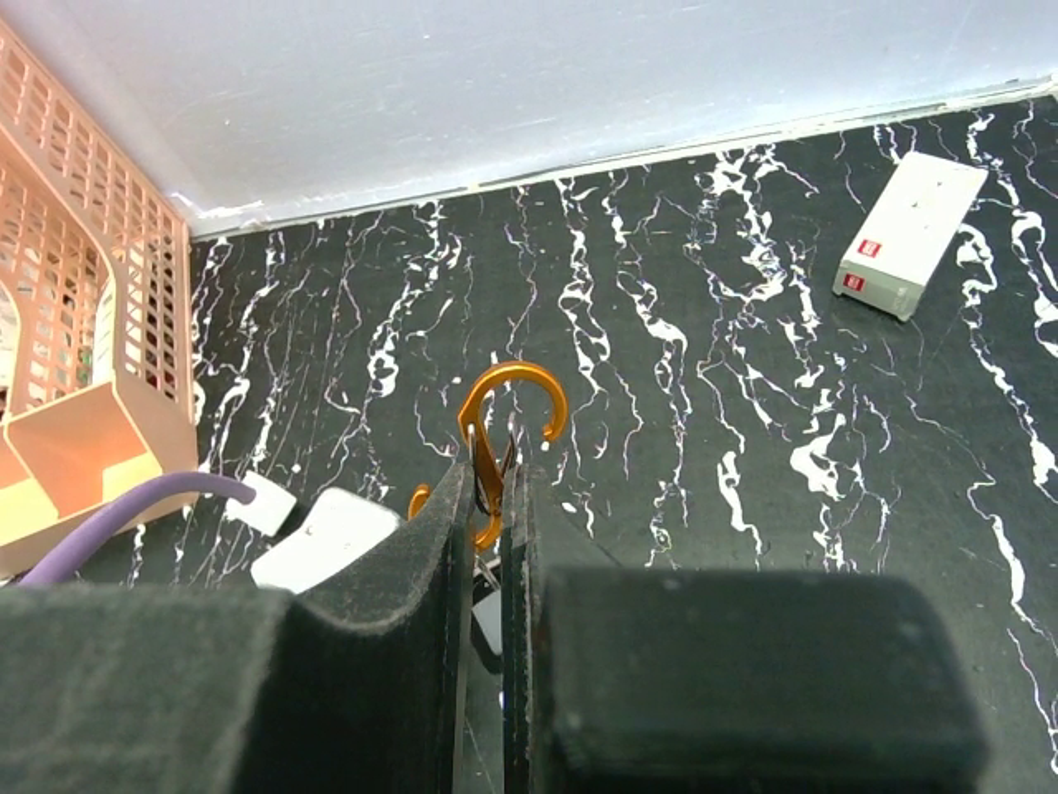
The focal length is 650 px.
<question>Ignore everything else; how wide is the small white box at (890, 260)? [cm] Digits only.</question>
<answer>5.3</answer>
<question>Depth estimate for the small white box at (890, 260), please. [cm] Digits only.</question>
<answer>42.0</answer>
